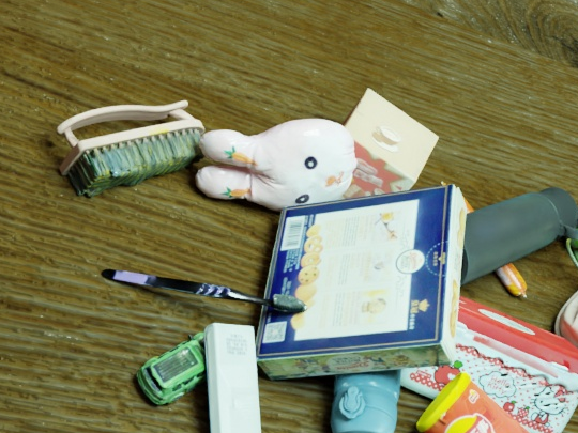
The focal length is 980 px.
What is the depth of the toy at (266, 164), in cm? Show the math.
Edge pixels: (195, 176), (356, 156)
Real span across the view ≈ 16.0 cm
Span in the image = √((356 − 195)² + (176 − 156)²) = 162 px
Distance from the camera = focal length × real span ÷ span in the image = 980 × 16.0 ÷ 162 = 96.8 cm
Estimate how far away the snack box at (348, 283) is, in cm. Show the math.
Edge pixels: (266, 281), (461, 281)
Real span across the view ≈ 18.2 cm
Span in the image = 461 − 266 = 195 px
Distance from the camera = focal length × real span ÷ span in the image = 980 × 18.2 ÷ 195 = 91.5 cm
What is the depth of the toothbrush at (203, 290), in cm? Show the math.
Edge pixels: (104, 269), (305, 307)
Real span across the view ≈ 18.5 cm
Span in the image = √((305 − 104)² + (307 − 269)²) = 205 px
Distance from the camera = focal length × real span ÷ span in the image = 980 × 18.5 ÷ 205 = 88.4 cm
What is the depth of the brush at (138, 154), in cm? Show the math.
Edge pixels: (59, 167), (203, 128)
Real span across the view ≈ 14.3 cm
Span in the image = √((203 − 59)² + (167 − 128)²) = 149 px
Distance from the camera = focal length × real span ÷ span in the image = 980 × 14.3 ÷ 149 = 94.1 cm
